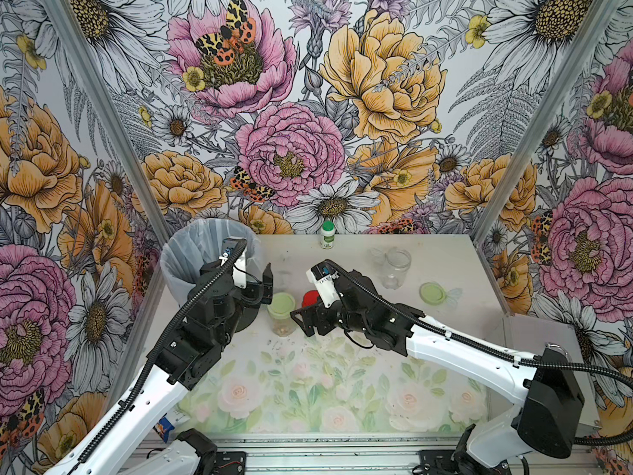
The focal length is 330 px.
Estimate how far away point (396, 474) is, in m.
0.747
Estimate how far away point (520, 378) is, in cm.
44.3
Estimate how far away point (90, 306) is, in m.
0.843
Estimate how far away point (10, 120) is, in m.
0.618
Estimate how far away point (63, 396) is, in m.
0.748
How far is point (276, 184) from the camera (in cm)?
109.6
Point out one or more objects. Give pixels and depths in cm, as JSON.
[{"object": "blue white small packet", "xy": [163, 427], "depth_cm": 78.6}, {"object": "small green-cap white bottle", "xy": [327, 240], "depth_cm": 116.7}]
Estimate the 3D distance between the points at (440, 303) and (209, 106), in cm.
91.1
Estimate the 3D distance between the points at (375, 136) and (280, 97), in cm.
29.7
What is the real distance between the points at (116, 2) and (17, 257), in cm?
59.5
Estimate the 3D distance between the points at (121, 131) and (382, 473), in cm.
113.2
